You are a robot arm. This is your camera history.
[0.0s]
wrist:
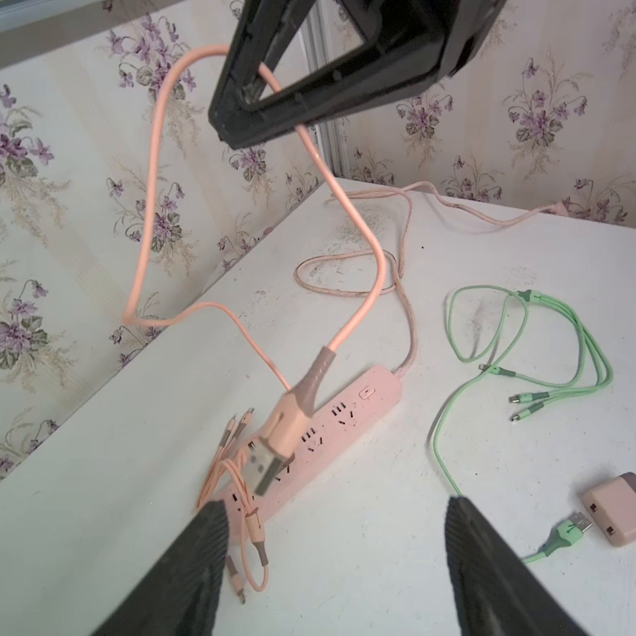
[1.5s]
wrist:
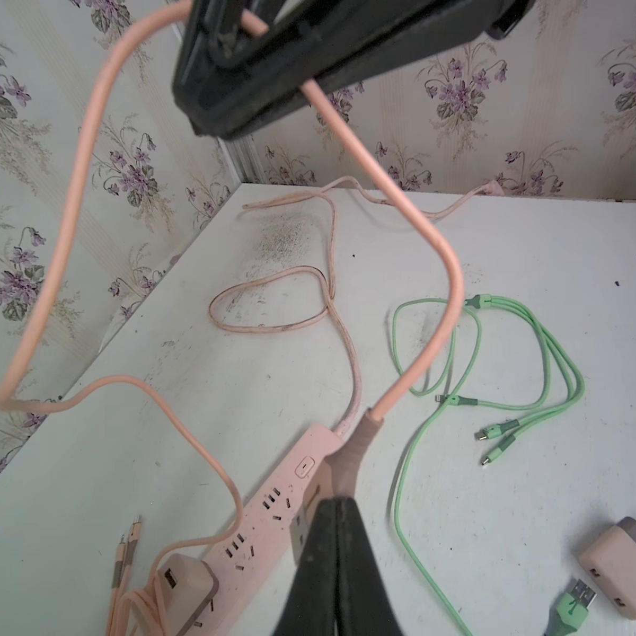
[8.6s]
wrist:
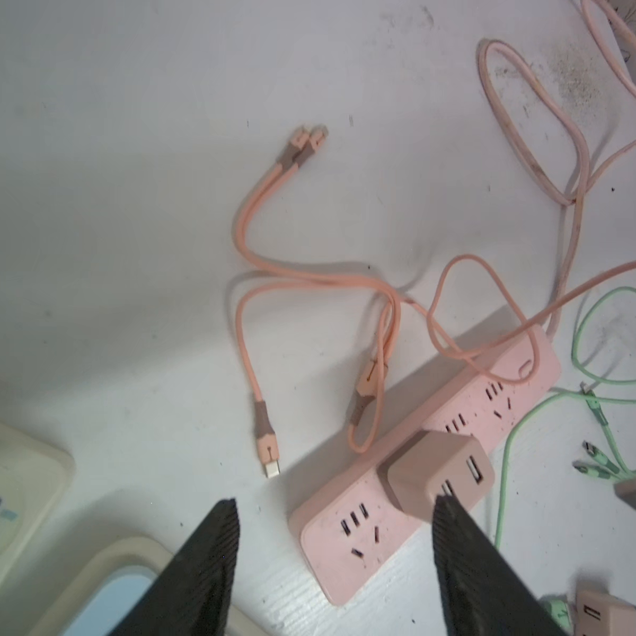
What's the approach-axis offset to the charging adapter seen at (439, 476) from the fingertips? 0.06 m.
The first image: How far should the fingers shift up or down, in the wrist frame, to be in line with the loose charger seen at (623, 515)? 0.18 m down.
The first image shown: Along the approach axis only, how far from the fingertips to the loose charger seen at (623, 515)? 0.13 m.
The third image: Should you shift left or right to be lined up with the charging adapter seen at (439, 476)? Right.
